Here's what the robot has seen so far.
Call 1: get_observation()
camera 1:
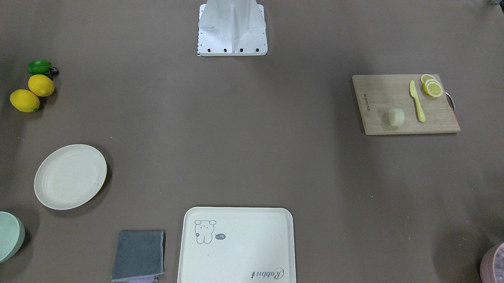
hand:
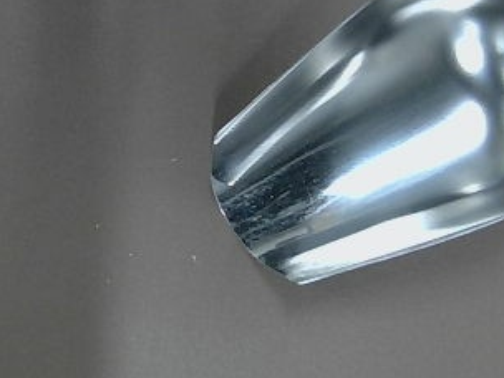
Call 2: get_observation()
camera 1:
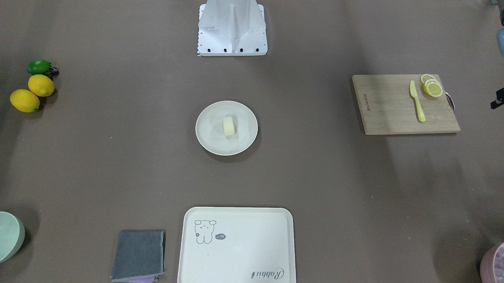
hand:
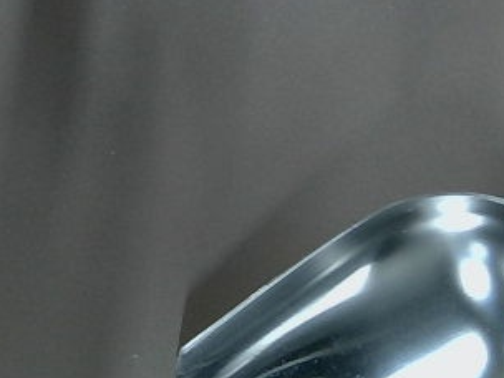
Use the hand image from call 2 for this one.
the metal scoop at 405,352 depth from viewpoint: 273 millimeters
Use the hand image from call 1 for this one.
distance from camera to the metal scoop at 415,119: 308 millimeters
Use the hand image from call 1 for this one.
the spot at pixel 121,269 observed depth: 322 millimeters
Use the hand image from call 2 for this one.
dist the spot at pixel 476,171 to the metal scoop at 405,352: 74 millimeters
